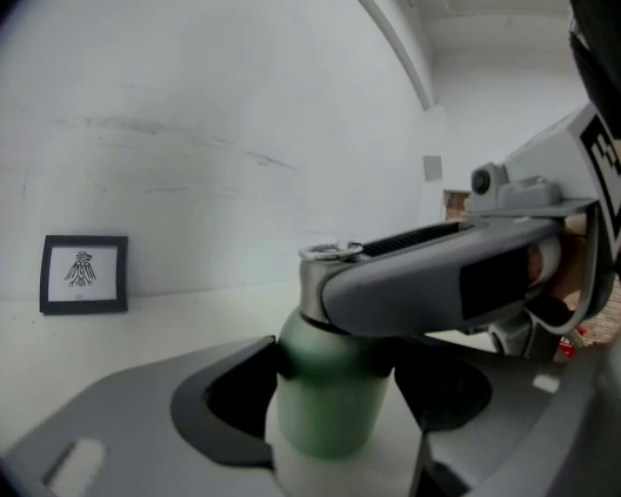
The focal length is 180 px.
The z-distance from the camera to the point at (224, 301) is 11.9 inches.
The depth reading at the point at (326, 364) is 3.1 inches.
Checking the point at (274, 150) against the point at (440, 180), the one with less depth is the point at (274, 150).
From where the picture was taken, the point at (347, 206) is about 23.0 inches away.
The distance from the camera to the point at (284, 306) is 13.0 inches.
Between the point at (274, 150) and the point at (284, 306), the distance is 13.1 inches.
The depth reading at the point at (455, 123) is 37.8 inches.
